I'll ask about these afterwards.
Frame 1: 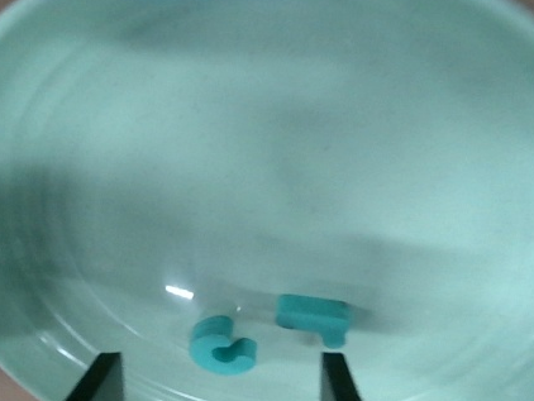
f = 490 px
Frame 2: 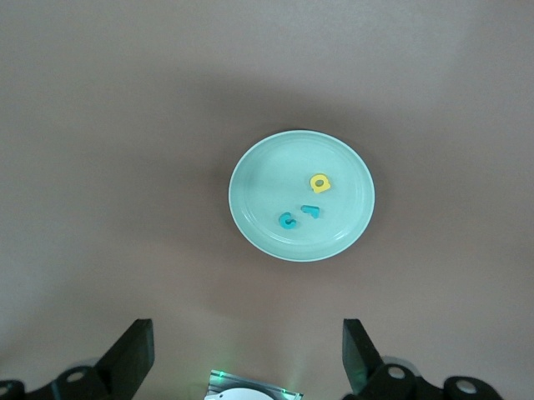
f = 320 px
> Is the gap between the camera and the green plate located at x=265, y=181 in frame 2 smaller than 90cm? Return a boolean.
True
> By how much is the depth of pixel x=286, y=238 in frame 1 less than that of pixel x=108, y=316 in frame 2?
46.8cm.
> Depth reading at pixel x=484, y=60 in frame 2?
36.7cm.
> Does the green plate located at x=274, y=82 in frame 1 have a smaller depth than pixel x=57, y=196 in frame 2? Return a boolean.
True
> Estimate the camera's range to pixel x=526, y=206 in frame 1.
13.6cm.
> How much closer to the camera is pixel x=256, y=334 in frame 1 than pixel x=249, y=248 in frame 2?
33.6cm.
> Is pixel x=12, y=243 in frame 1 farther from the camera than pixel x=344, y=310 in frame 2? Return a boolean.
False
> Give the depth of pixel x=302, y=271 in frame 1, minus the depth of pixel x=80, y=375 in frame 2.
5.8cm.
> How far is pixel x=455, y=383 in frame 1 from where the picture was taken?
17.6cm.
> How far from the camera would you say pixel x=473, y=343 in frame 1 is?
16.8cm.
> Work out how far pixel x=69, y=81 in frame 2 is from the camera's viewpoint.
42.8cm.
